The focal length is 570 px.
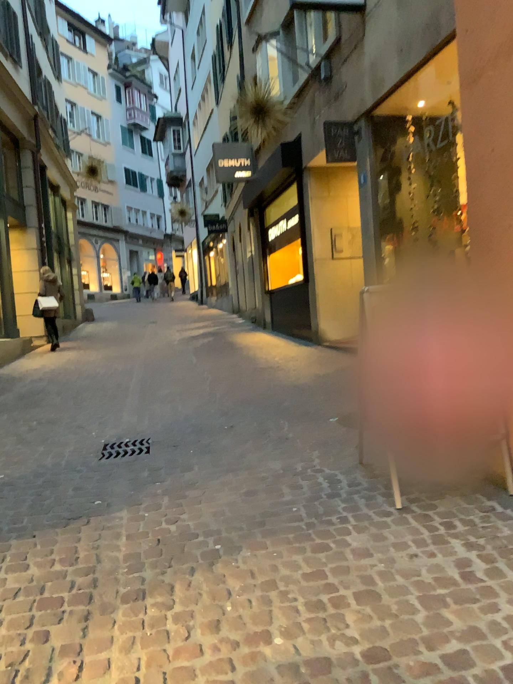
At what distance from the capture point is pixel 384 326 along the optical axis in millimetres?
3072

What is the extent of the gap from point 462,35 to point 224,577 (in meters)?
2.95

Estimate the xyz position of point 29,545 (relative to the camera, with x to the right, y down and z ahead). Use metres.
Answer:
(-1.09, 1.02, 2.73)

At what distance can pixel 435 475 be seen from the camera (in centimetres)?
322

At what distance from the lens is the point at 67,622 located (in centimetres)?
211

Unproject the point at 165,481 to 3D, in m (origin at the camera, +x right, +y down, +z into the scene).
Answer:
(-0.55, 0.90, 3.49)

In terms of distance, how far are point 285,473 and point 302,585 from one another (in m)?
1.25

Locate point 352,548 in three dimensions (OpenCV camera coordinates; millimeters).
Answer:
(430, 942, 2506)

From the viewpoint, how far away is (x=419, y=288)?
305 centimetres

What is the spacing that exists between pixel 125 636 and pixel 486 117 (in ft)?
9.58

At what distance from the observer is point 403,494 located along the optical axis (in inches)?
119

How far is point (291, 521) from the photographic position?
282 centimetres

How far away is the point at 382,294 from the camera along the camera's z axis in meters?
3.05

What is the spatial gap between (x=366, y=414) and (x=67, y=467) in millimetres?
2325

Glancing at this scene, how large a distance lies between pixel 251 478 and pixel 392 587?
1.38 m

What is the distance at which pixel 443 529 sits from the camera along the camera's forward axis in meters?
2.61

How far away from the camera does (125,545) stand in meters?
2.69

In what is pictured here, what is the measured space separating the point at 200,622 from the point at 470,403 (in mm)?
1808

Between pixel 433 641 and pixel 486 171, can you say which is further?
pixel 486 171
